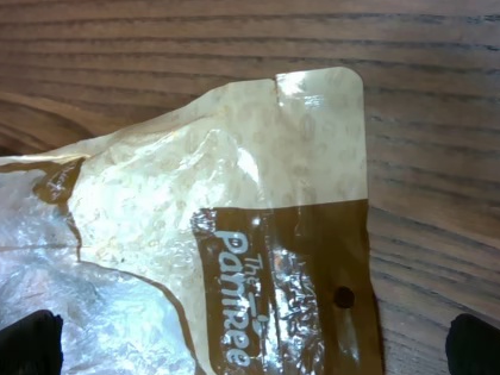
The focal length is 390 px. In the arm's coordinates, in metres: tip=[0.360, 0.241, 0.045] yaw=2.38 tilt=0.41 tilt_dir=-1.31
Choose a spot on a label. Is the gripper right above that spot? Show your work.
Label: at (294, 337)
Spot straight below the gripper: (306, 268)
Offset right in the picture: about -0.003 m
Offset up in the picture: about -0.027 m
Picture right, in the arm's axes = (cos(yaw), sin(yaw)) = (cos(2.38), sin(2.38)) = (-0.724, 0.690)
Picture up, in the arm's axes = (-sin(yaw), cos(yaw)) = (-0.690, -0.724)
Move = offset right * picture right + offset up * picture up = -0.003 * (-0.724, 0.690) + (-0.027) * (-0.690, -0.724) = (0.021, 0.017) m
Goal = tip + move = (0.360, 0.241) + (0.021, 0.017) = (0.381, 0.258) m
Distance to move = sqrt(0.021^2 + 0.017^2) = 0.027 m
Lined up (within 0.02 m)? 0.027 >= 0.02, so no
